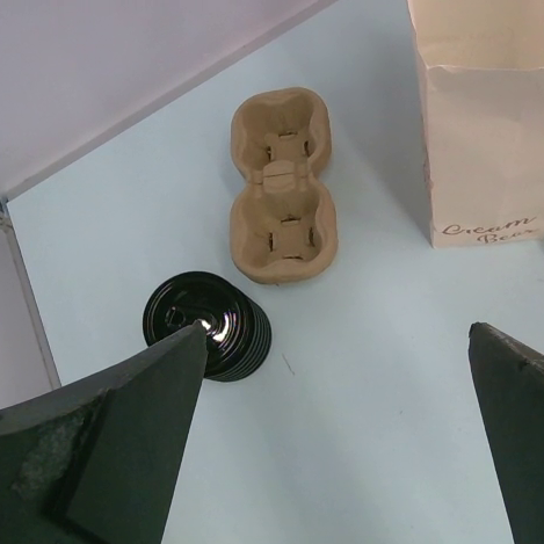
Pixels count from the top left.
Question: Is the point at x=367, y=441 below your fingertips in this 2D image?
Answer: yes

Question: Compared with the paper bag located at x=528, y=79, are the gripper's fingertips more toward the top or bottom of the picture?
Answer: bottom

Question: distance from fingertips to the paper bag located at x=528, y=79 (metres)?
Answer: roughly 0.172 metres

